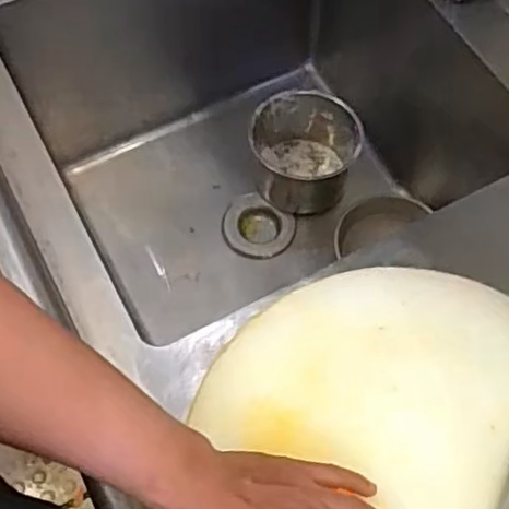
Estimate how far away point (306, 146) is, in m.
1.042
